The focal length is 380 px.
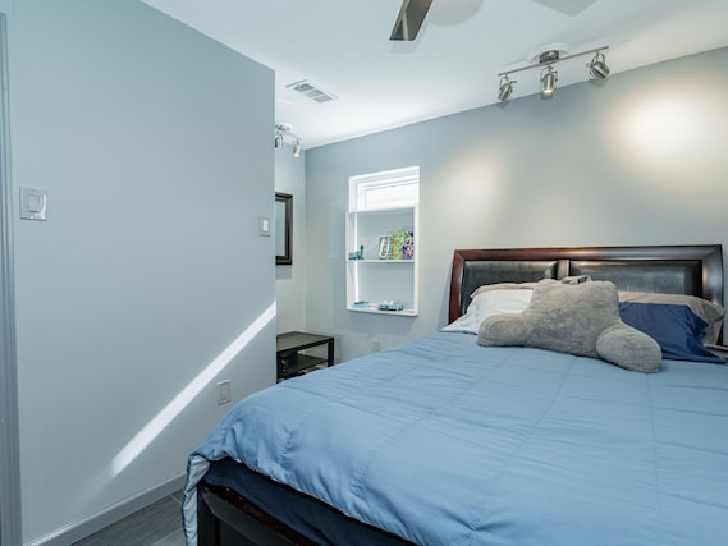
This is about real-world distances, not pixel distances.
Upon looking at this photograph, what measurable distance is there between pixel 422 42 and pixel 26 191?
79.0 inches

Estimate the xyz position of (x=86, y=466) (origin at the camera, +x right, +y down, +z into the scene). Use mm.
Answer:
(-1220, 852, 1733)

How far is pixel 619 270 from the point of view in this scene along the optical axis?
7.60 ft

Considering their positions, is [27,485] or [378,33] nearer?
[27,485]

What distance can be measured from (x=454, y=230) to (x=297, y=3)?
190 centimetres

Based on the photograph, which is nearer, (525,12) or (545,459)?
(545,459)

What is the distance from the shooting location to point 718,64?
2.12m

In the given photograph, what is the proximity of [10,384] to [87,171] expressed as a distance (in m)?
0.91

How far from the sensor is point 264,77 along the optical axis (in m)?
2.46

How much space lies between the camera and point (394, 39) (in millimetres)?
1446

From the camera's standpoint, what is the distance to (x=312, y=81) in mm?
2627

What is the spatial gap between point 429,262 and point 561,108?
1.49 meters

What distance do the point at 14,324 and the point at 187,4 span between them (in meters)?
1.62

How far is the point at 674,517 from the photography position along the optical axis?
625mm

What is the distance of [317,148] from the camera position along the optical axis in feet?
13.0

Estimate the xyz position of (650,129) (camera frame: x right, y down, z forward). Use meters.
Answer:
(1.78, -0.89, 2.30)

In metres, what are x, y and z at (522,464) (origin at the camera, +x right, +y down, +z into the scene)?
(0.34, 0.41, 0.80)

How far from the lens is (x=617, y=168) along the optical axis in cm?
241

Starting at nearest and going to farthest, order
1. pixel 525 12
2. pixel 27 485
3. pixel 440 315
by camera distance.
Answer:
pixel 27 485 → pixel 525 12 → pixel 440 315

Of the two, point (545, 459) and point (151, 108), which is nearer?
point (545, 459)

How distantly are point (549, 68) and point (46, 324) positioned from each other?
9.49 ft

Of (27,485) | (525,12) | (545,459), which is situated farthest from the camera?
(525,12)

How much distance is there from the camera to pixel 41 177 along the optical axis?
160 cm
